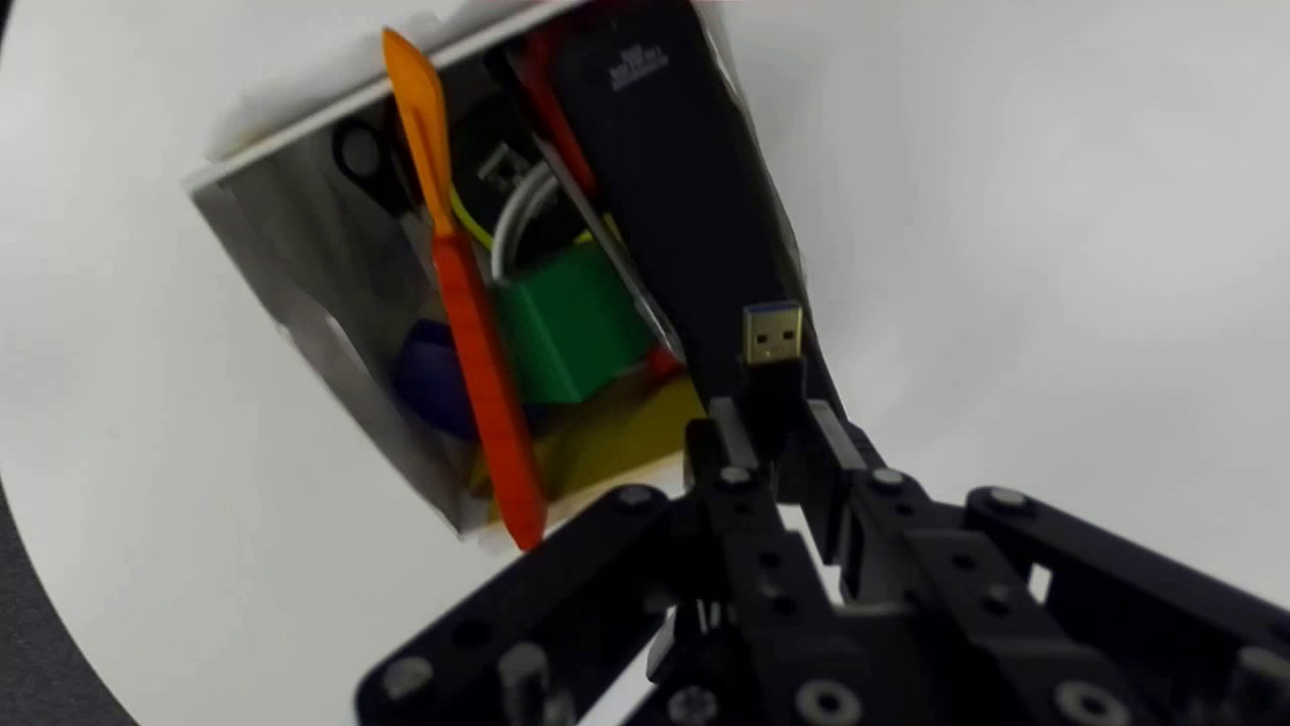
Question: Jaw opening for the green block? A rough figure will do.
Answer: 5 centimeters

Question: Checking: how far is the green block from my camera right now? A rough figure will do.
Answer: 26 centimeters

